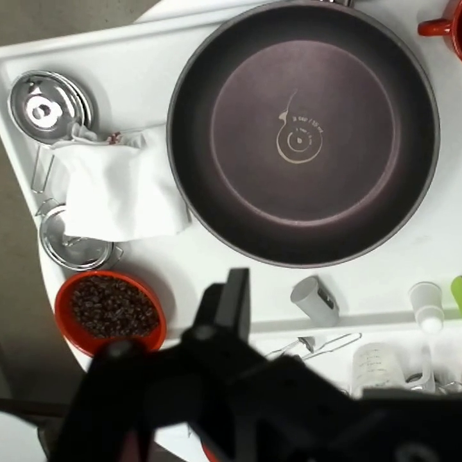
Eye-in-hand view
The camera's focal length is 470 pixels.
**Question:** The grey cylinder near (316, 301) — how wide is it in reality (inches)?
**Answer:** It measures about 1.8 in.

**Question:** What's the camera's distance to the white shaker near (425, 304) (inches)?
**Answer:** The camera is 24.4 in from the white shaker near (425, 304).

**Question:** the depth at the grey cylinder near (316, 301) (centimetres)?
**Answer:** Maybe 64.3 cm.

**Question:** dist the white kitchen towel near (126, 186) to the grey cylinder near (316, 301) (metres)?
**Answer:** It comes to 0.292 m.

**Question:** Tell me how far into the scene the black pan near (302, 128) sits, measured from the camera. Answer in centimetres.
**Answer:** 58.3 cm.

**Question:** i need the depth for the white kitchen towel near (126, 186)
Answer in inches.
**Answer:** About 23.5 in.

